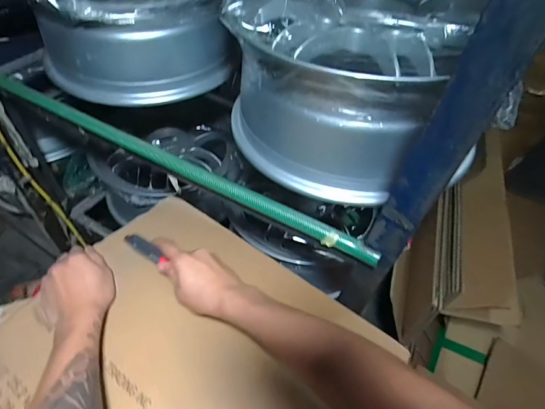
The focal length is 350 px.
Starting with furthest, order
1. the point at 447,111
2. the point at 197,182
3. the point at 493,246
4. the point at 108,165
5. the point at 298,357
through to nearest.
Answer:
the point at 493,246 → the point at 108,165 → the point at 197,182 → the point at 298,357 → the point at 447,111

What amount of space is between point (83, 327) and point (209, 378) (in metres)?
0.17

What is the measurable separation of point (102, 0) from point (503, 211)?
1.49m

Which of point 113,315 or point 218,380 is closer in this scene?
point 218,380

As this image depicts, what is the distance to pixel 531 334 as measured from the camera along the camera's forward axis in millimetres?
1482

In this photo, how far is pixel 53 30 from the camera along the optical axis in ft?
2.21

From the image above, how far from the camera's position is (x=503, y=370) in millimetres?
1466

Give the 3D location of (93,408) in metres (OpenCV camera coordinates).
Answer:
(-0.185, 0.210, 0.358)

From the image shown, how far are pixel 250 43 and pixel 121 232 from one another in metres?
0.36

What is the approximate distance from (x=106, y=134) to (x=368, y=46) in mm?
467

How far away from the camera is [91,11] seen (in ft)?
1.89

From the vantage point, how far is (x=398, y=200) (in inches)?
16.21

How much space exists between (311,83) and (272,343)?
0.32 metres

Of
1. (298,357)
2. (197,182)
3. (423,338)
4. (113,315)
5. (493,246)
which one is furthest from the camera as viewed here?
(423,338)

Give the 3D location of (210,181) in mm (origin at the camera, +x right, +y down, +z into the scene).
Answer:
(-101, -38, 566)

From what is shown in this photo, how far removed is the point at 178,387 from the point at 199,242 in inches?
8.41

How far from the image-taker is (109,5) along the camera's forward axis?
1.908ft

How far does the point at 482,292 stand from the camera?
1509 mm

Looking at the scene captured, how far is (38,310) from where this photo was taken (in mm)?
480

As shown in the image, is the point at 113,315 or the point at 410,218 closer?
the point at 410,218

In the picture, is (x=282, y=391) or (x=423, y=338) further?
(x=423, y=338)

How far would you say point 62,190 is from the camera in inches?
44.98

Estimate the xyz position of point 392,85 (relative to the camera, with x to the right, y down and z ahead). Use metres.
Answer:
(0.136, -0.135, 0.399)
